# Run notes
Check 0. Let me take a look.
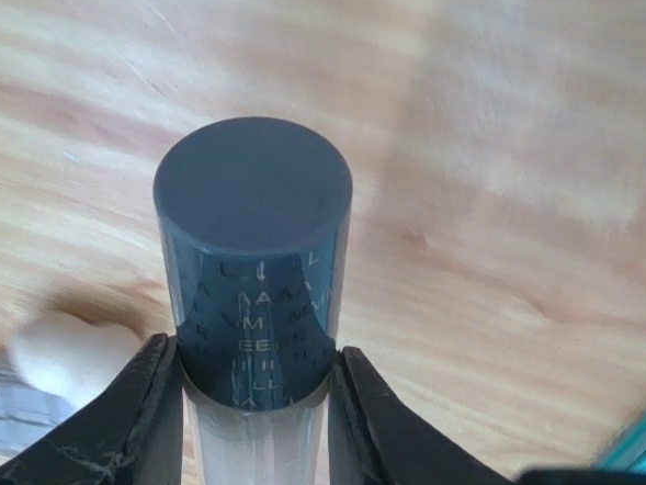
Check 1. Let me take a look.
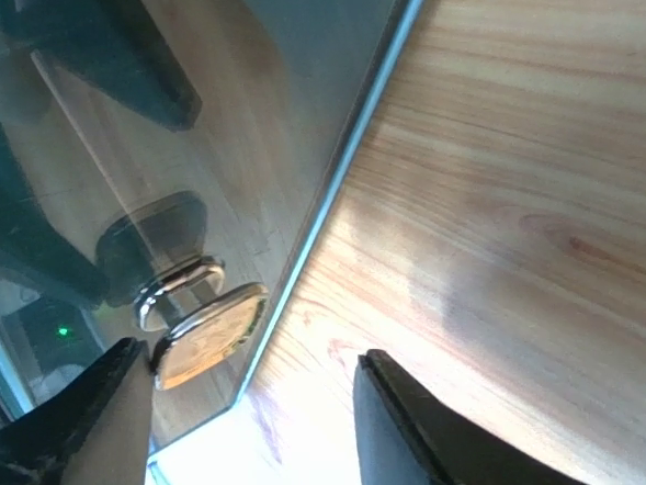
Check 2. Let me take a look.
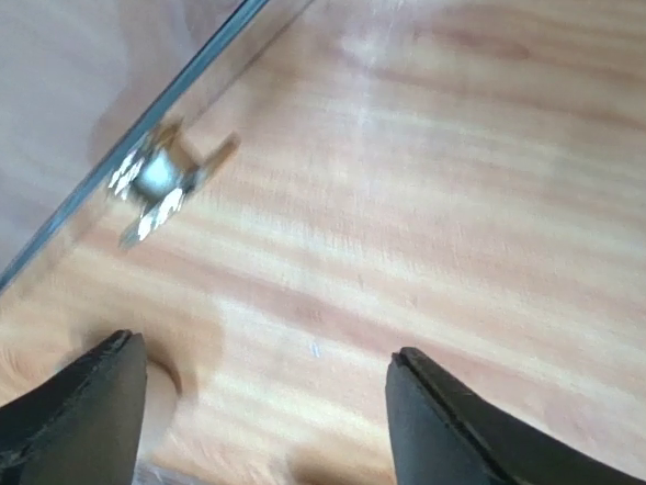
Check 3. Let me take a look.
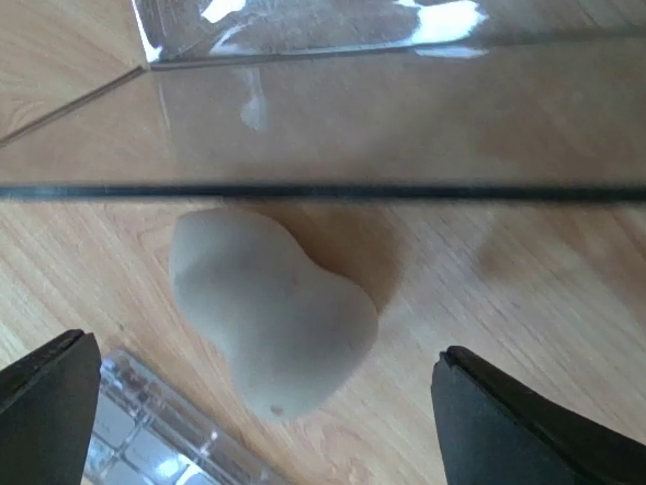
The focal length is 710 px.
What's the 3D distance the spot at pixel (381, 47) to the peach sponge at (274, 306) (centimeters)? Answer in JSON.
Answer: {"result_cm": 6.1}
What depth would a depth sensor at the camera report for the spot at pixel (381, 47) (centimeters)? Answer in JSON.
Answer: {"result_cm": 15.5}
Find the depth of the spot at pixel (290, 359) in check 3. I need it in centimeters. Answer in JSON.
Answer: {"result_cm": 15.8}
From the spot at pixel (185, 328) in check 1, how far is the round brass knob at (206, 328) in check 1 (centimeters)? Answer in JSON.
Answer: {"result_cm": 0.8}
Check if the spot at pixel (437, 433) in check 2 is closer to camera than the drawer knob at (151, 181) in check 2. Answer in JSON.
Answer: {"result": true}
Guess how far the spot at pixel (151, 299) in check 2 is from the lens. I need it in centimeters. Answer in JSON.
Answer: {"result_cm": 26.2}
